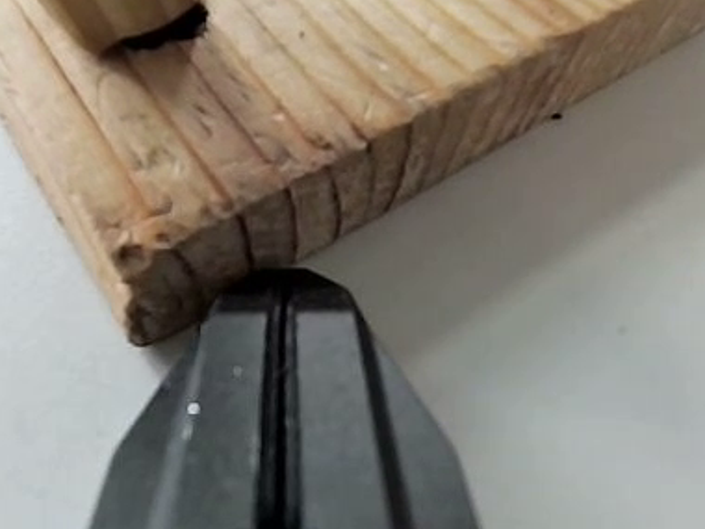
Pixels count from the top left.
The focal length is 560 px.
Operator: Which object has the greater depth, the point at (36, 125) or the point at (700, 23)?
Robot: The point at (700, 23)
Operator: how far away is the point at (67, 325) from the camera in this shot
In mm, please.
Robot: About 95 mm
Operator: Is the point at (115, 34) more distant from the camera than 40 mm? (Y/N)
Robot: Y
